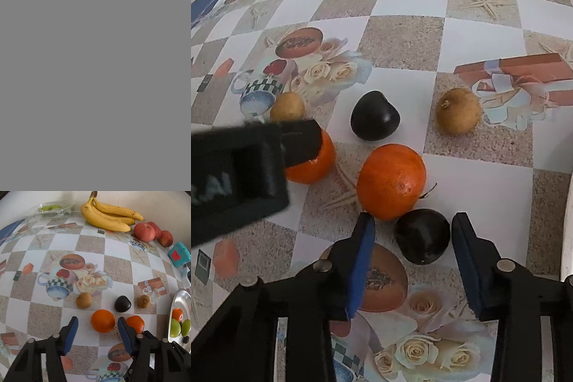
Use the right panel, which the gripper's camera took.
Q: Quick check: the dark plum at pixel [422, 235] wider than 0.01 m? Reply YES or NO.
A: YES
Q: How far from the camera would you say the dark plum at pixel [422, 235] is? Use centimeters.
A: 10.7 cm
